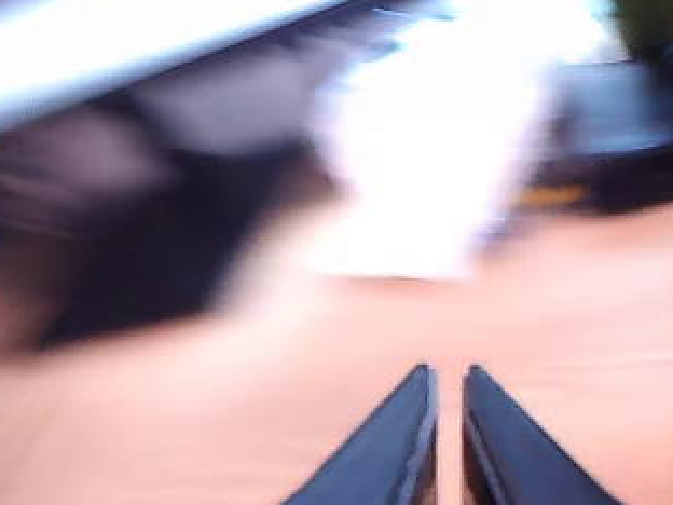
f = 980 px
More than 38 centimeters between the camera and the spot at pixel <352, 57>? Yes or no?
yes
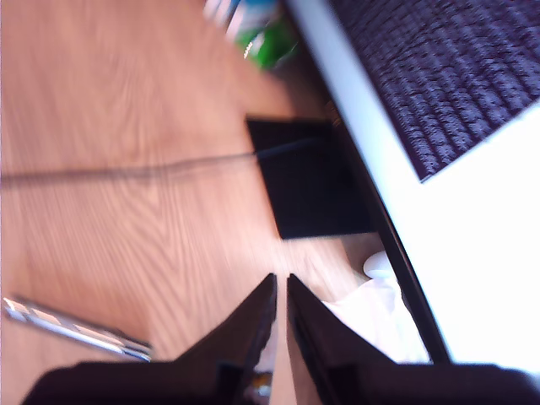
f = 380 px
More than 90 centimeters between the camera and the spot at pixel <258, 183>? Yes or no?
no
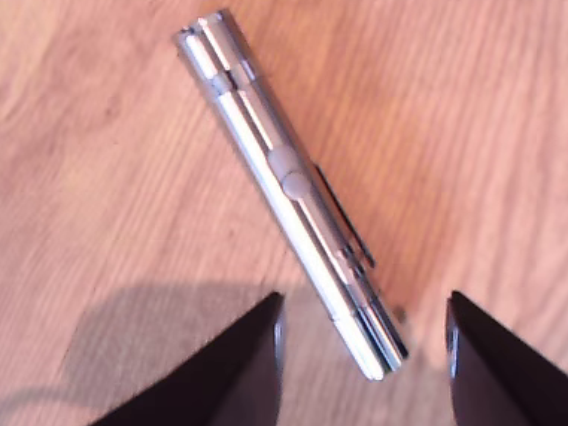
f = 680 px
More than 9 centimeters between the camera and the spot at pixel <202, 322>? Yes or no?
yes
